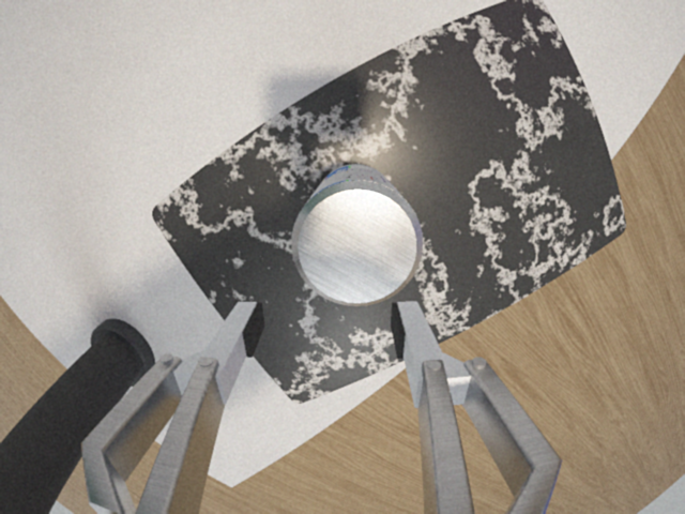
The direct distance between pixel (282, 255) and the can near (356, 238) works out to 0.148 m.
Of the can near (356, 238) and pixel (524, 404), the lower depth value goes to the can near (356, 238).
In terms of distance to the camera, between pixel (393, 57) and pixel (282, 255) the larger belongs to pixel (282, 255).
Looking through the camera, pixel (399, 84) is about 0.243 m away.
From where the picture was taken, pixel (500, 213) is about 0.275 m away.
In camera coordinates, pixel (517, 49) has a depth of 0.225 m.
